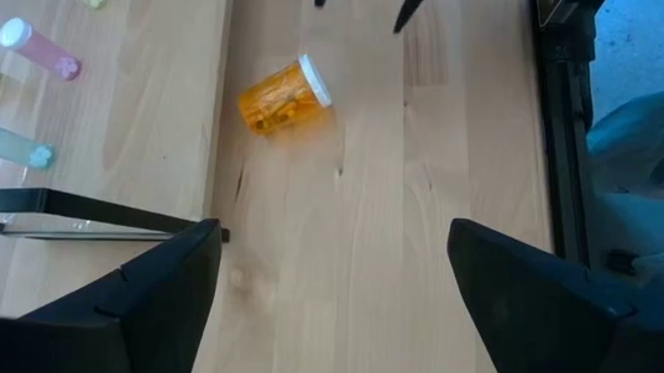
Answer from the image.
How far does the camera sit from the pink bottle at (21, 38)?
Maybe 32.3cm.
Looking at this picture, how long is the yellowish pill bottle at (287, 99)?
Probably 7.0cm.
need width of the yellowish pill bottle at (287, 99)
It's about 4.1cm across.
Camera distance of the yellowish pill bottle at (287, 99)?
Depth: 31.4cm.
